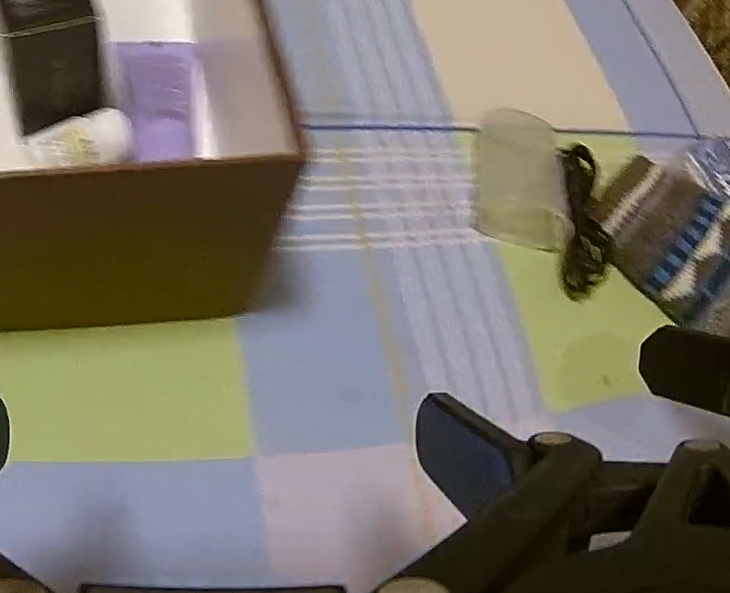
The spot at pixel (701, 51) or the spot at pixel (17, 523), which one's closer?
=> The spot at pixel (17, 523)
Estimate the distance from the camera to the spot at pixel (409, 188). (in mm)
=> 368 millimeters
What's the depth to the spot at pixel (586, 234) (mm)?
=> 371 millimeters
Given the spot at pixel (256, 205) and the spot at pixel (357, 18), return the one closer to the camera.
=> The spot at pixel (256, 205)
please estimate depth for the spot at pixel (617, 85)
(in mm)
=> 473 millimeters
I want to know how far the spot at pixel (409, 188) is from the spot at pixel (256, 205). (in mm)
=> 161 millimeters
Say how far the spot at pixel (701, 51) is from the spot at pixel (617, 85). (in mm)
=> 154 millimeters
